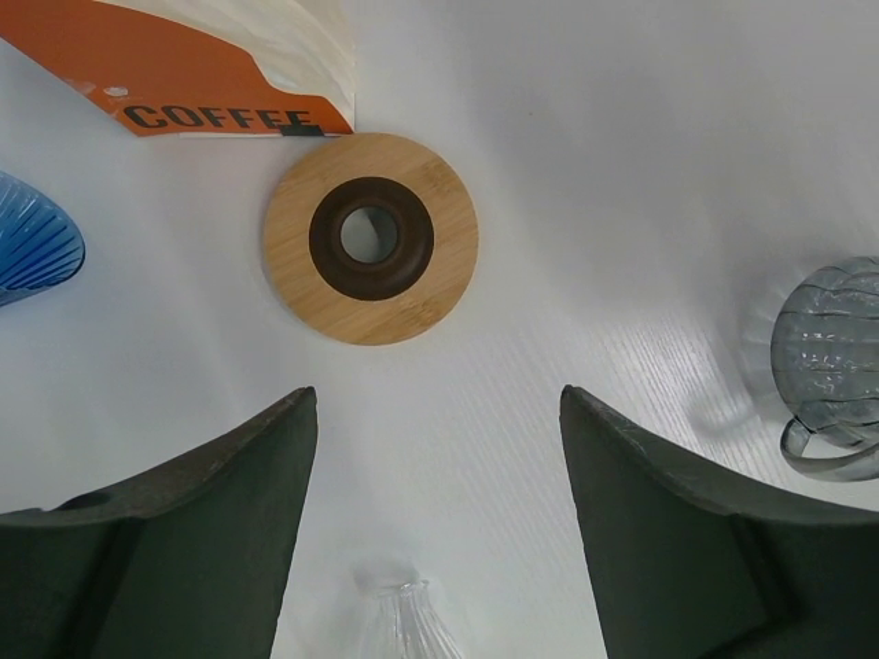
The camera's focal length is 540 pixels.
Please tell me the depth of the handle at x=853, y=467 as seen from the camera.
Answer:
23.7 cm.
gripper has to go left to reach the orange box at x=162, y=76? Return a boolean.
Answer:
True
Teleop check — nudging the hand 8 cm forward, would it still be short of the orange box at x=162, y=76? Return a boolean.
Answer:
True
Which way is the handle at x=853, y=467 from the gripper, left or right?
Answer:
Right.
